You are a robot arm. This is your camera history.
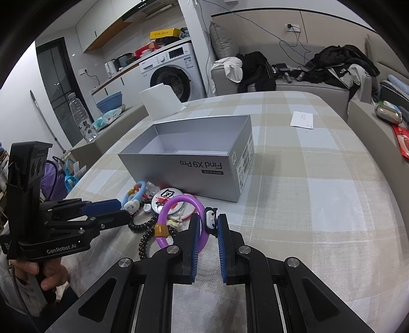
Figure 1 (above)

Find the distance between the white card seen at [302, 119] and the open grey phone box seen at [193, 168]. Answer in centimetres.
approx 27.3cm
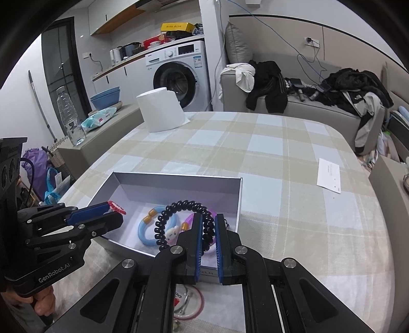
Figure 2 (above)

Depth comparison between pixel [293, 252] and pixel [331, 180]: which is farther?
Pixel [331, 180] lies farther out.
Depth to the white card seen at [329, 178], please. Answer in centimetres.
Maybe 21.7cm.
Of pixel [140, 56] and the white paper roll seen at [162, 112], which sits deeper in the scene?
The more distant is pixel [140, 56].
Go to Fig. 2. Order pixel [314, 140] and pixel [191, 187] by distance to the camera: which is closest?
Pixel [191, 187].
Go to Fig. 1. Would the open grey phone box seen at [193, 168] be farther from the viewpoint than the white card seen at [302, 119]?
No
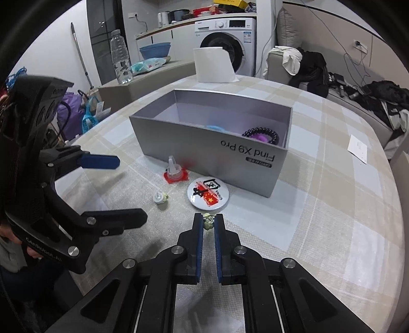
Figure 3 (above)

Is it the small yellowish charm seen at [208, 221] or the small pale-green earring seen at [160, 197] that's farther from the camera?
The small pale-green earring lies farther out.
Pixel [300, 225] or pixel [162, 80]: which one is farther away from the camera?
It's pixel [162, 80].
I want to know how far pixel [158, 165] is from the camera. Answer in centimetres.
Depth: 20.1cm.
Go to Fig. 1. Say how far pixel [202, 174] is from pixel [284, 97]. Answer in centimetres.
Roughly 42.2cm.
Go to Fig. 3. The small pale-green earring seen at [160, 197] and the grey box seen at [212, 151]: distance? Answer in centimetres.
Somewhere around 7.0cm.
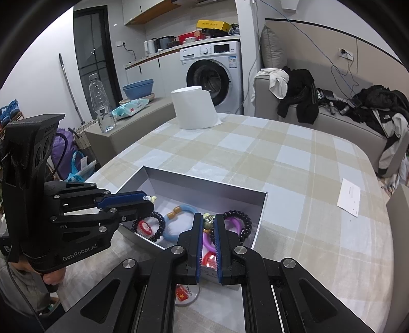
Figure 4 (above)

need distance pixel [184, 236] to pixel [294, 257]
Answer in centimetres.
15.1cm
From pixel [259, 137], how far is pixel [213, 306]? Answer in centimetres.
Just about 37.1cm.
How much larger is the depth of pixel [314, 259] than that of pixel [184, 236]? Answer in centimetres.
Estimated 4.6cm.
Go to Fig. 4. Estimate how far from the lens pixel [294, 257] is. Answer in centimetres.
It's about 14.7cm away.
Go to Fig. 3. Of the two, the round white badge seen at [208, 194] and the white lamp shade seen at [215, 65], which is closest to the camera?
The round white badge is closest.
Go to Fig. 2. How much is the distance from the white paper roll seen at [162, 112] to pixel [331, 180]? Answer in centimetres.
approx 44.0cm
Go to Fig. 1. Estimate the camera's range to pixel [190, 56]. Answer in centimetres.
Approximately 115.8cm.
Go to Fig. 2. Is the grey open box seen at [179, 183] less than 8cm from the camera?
No
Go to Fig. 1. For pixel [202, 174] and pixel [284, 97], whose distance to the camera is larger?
The more distant is pixel [284, 97].
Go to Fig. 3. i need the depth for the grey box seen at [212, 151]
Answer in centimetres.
Looks like 14.8cm.
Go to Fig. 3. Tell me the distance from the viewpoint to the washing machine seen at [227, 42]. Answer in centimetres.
106.4cm.
